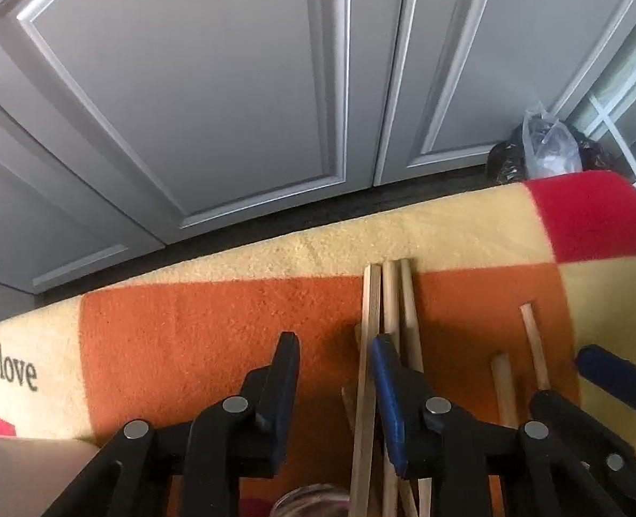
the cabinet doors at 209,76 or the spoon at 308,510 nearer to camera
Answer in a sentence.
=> The cabinet doors at 209,76 and the spoon at 308,510 differ in depth, and the closer of them is the spoon.
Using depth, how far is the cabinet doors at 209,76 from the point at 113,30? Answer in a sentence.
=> The direct distance between the cabinet doors at 209,76 and the point at 113,30 works out to 12 cm.
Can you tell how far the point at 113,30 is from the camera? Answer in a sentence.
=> From where the picture was taken, the point at 113,30 is about 20 cm away.
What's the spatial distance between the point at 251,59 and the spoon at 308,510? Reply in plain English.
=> Straight-line distance, the point at 251,59 to the spoon at 308,510: 37 cm.
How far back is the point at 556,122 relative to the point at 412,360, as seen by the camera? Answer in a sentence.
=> The depth of the point at 556,122 minus the depth of the point at 412,360 comes out to 30 cm.
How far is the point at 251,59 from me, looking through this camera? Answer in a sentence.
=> From the lens, the point at 251,59 is about 30 cm away.
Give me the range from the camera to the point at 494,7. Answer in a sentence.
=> The distance between the lens and the point at 494,7 is 26 cm.
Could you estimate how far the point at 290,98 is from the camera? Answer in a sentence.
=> The estimated depth of the point at 290,98 from the camera is 37 cm.
